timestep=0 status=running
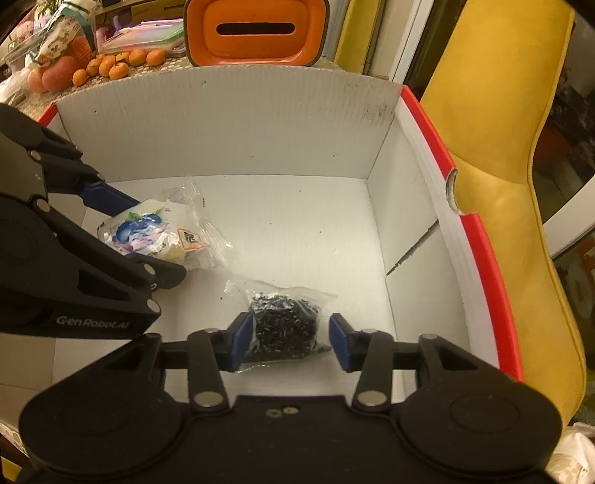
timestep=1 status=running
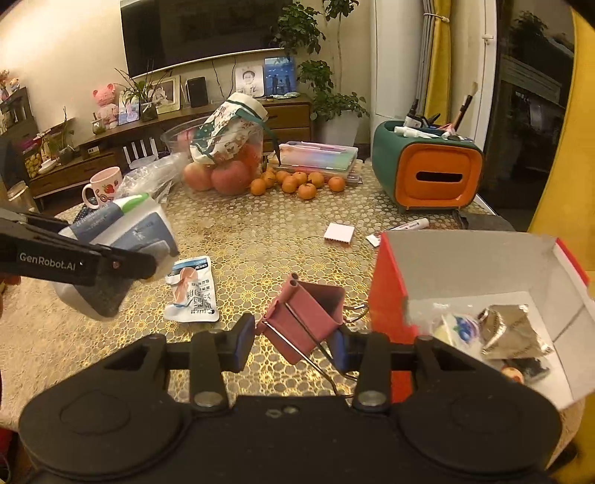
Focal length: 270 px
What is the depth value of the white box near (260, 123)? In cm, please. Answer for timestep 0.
It's roughly 19.1 centimeters from the lens.
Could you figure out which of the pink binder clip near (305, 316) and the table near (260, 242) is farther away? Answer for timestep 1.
The more distant is the table.
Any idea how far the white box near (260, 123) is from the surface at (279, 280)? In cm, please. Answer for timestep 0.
My estimate is 11.9 centimeters.
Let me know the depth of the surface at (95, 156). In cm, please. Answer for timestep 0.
Estimated at 19.1 centimeters.
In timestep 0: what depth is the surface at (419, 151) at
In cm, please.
Close to 15.0 centimeters.
